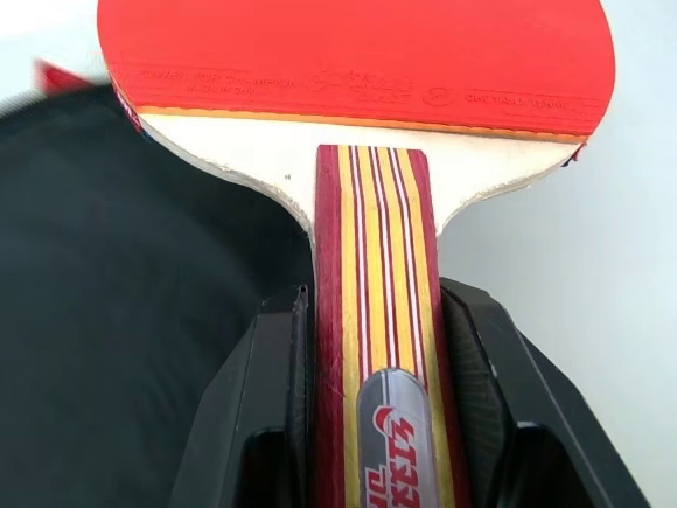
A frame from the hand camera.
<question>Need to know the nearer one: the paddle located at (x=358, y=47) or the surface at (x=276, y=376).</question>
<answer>surface at (x=276, y=376)</answer>
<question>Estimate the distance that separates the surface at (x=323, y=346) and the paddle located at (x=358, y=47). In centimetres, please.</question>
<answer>8.5</answer>
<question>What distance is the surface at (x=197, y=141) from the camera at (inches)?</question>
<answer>4.3</answer>
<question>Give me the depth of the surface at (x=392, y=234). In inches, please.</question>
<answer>3.6</answer>
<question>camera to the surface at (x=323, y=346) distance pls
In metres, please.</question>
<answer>0.082</answer>
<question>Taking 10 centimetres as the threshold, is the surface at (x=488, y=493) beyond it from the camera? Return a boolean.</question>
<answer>false</answer>
